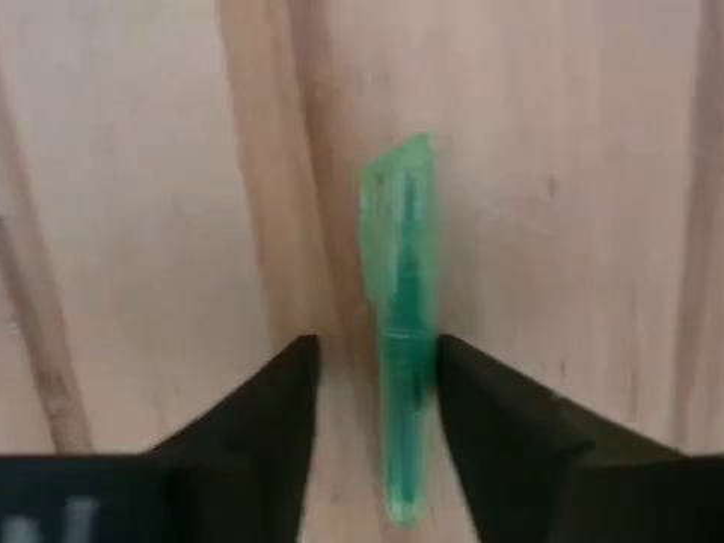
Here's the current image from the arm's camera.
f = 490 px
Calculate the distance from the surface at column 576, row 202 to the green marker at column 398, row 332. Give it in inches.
About 1.7 in
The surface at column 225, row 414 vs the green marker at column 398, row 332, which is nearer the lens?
The surface at column 225, row 414
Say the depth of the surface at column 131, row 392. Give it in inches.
About 3.8 in
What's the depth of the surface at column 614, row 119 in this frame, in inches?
About 3.7 in
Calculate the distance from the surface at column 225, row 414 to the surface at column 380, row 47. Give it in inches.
About 2.6 in
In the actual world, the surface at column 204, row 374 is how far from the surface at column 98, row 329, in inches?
About 0.9 in
